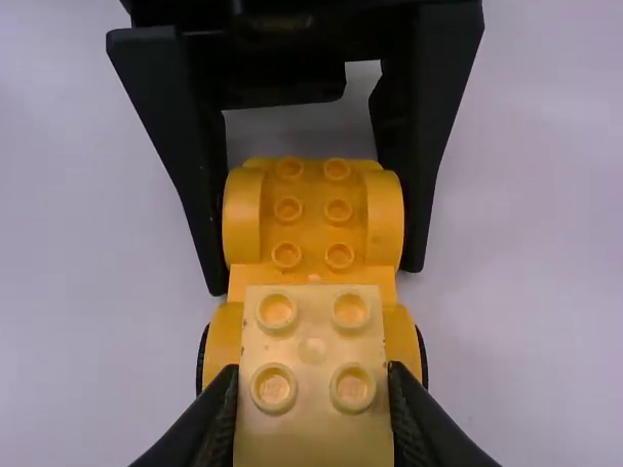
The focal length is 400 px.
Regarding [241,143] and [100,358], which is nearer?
[100,358]

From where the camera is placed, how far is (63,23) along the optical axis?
211mm

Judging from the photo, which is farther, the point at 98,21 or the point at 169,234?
the point at 98,21

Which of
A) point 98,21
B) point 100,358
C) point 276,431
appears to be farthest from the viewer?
point 98,21

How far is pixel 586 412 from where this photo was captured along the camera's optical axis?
12.3cm

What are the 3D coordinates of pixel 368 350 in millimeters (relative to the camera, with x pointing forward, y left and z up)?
(87, -13, -25)

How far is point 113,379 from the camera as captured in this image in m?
0.127

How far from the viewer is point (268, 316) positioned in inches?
3.60

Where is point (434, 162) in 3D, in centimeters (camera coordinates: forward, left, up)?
(12.3, -3.8, 2.2)

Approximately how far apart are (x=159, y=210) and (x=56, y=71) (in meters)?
0.101

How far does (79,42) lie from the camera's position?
0.203 m

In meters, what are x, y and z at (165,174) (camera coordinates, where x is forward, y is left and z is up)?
(0.164, 0.059, 0.024)

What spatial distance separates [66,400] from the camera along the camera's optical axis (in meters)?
0.123

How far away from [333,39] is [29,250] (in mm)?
131

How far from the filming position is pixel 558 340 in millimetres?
134

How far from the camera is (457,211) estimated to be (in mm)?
157

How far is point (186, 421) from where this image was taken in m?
0.066

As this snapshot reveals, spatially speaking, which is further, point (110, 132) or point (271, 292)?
point (110, 132)

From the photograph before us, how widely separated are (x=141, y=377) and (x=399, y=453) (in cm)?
8.7

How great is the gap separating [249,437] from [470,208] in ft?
0.394

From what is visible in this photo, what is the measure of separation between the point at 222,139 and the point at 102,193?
0.054 metres

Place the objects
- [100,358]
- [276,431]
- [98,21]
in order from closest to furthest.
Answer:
[276,431]
[100,358]
[98,21]

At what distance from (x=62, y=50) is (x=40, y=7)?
0.133ft
